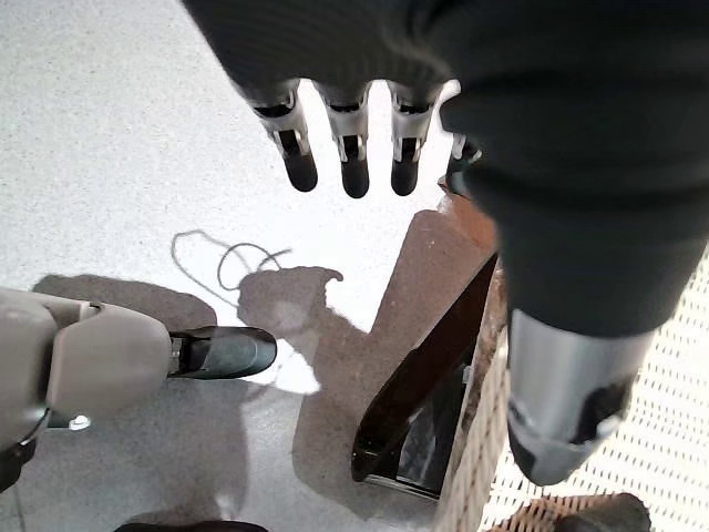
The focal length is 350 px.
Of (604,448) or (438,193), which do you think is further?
(438,193)

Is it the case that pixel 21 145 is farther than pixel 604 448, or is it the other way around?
pixel 21 145

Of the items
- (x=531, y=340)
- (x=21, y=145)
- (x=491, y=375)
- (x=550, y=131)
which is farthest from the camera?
(x=21, y=145)

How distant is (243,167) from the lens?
1.798 feet

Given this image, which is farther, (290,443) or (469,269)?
(469,269)

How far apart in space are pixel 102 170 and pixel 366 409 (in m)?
0.525

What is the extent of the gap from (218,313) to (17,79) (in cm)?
43.6

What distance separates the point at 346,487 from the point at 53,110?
69.3cm

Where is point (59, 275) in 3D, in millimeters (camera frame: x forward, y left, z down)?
(466, 406, -14)

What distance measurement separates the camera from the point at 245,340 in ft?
1.617

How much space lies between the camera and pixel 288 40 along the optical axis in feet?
0.231

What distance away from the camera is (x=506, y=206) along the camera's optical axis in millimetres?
61

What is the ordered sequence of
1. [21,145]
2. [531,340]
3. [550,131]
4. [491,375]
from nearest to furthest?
1. [550,131]
2. [531,340]
3. [491,375]
4. [21,145]

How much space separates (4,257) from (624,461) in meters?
0.701

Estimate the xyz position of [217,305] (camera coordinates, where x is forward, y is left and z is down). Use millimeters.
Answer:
(514, 214, 29)

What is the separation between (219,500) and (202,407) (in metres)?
0.129

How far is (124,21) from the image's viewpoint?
532mm

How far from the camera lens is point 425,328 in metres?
0.590

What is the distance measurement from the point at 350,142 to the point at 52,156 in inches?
21.39

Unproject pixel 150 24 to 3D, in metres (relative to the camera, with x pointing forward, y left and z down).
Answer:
(0.541, 0.332, -0.408)

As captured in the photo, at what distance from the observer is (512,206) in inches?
2.37

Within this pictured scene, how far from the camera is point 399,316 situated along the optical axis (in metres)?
0.581

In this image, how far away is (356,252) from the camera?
0.576m
